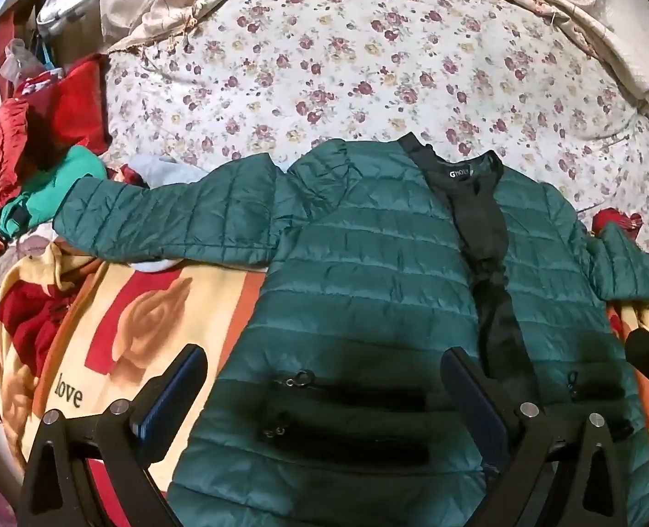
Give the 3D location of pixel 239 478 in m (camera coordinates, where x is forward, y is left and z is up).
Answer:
(0.135, 0.054, -0.135)

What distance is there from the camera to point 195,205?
0.31 metres

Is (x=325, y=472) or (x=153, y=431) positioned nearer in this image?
(x=153, y=431)

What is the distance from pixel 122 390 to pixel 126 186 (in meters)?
0.33

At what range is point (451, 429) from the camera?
0.16 meters

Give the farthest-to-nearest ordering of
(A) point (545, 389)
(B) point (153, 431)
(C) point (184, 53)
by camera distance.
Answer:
(C) point (184, 53) → (A) point (545, 389) → (B) point (153, 431)

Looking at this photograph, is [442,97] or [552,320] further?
[442,97]

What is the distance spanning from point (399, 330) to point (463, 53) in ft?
1.58

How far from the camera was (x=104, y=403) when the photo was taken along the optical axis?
0.594ft

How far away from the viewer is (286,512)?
0.12 metres

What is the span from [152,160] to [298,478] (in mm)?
499

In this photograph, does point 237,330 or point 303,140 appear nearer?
point 237,330

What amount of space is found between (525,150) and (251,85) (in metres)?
0.52

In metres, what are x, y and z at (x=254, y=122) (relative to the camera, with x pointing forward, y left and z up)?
(0.446, 0.122, 0.250)

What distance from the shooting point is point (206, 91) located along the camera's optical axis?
1.510 feet

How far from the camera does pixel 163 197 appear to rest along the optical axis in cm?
35.9

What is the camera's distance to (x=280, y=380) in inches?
7.47

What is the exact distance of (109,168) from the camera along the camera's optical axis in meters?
0.42

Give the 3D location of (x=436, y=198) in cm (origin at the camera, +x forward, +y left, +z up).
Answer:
(35.5, -15.1, 8.8)

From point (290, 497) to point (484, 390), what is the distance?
0.440 feet

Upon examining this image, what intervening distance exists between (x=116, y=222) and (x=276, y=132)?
0.971 feet

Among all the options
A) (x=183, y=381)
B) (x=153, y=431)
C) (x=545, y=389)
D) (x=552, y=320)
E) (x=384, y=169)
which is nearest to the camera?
(x=153, y=431)

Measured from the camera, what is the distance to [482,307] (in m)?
0.24
